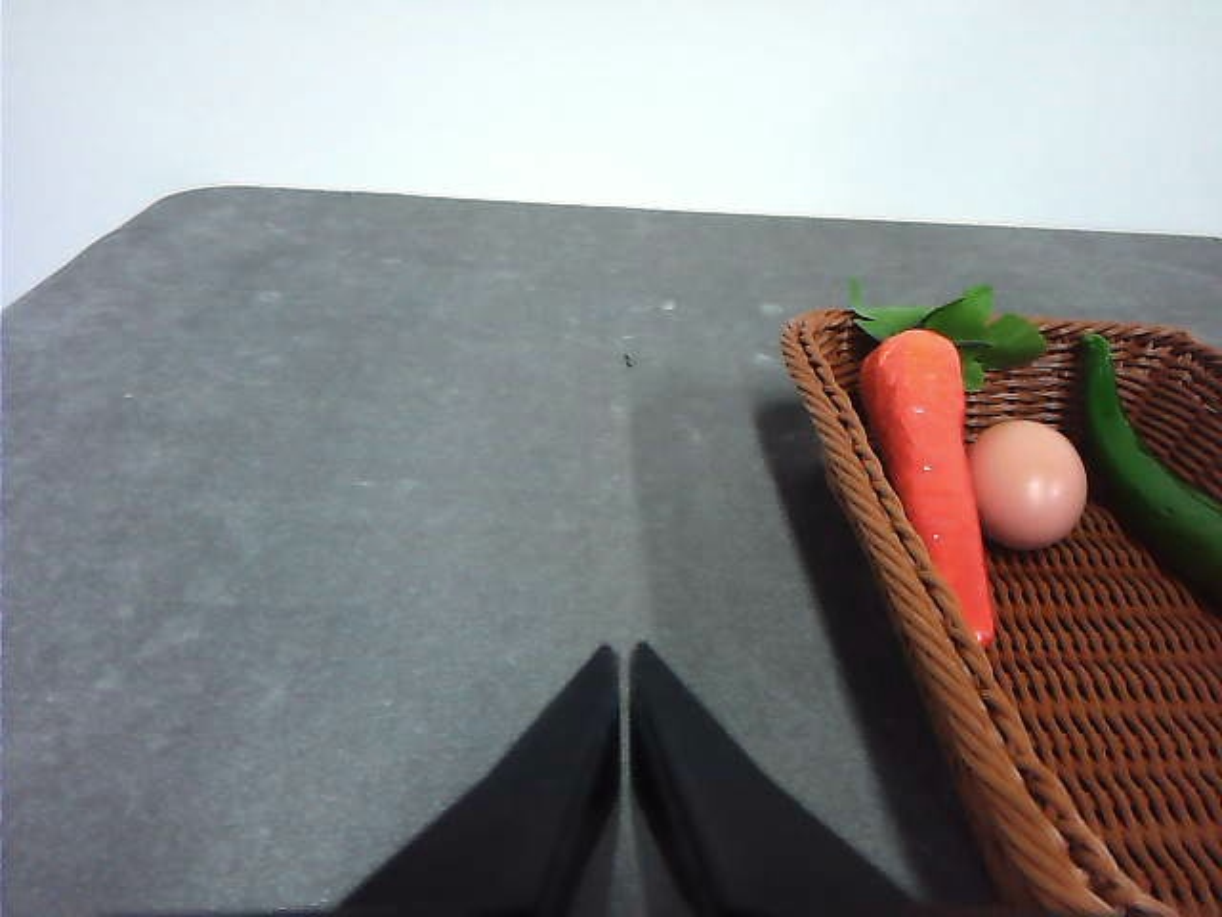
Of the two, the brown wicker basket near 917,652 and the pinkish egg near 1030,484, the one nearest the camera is the brown wicker basket.
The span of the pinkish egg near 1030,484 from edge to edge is 41 millimeters.
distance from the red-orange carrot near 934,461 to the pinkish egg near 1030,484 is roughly 34 millimeters
